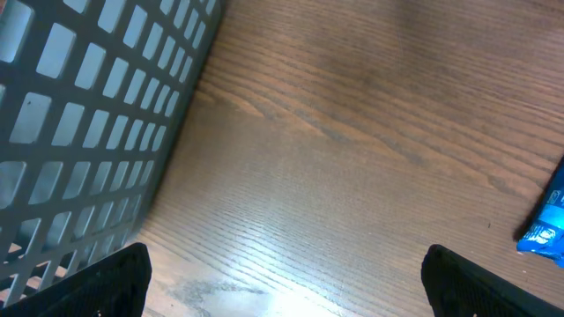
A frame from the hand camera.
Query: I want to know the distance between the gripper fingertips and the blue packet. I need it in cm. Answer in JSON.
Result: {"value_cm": 30}
